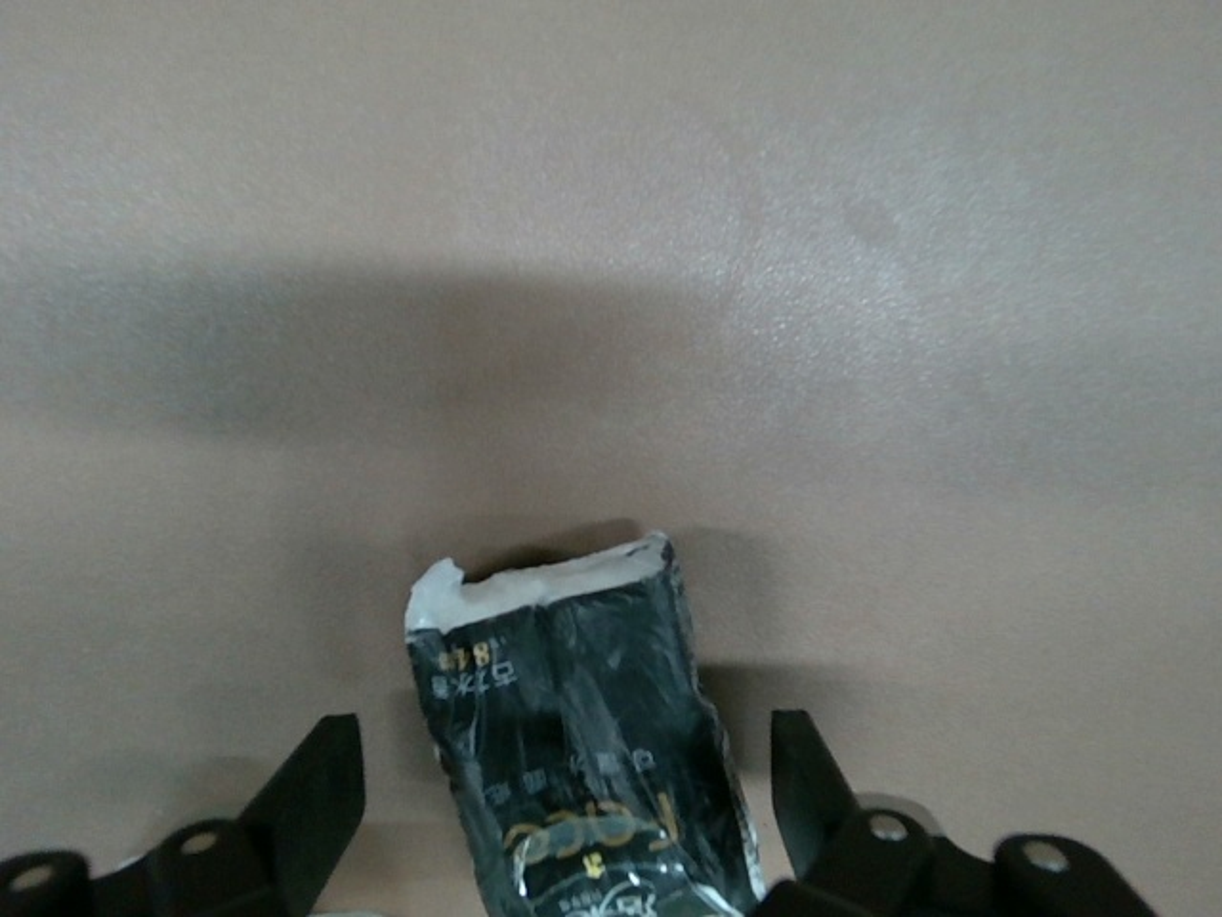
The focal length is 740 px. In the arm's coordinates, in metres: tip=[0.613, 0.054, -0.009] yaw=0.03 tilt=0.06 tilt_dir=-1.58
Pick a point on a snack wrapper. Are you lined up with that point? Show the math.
Snack wrapper: pixel (573, 755)
Going straight down, the gripper lands at: (567, 730)
Error right in the picture ≈ 0.003 m
Error up in the picture ≈ 0.015 m (measured parallel to the ground, though from here the point appears below the landing spot)
Picture right, in the arm's axes = (cos(yaw), sin(yaw)) = (cos(0.03), sin(0.03)) = (1.000, 0.030)
Picture up, in the arm's axes = (-sin(yaw), cos(yaw)) = (-0.030, 1.000)
Move = error right * picture right + error up * picture up = 0.003 * (1.000, 0.030) + 0.015 * (-0.030, 1.000) = (0.003, 0.015) m
New position = tip + move = (0.613, 0.054) + (0.003, 0.015) = (0.616, 0.069) m
Length of the move = sqrt(0.003^2 + 0.015^2) = 0.015 m
Lined up (within 0.02 m)? 0.015 < 0.02, so yes
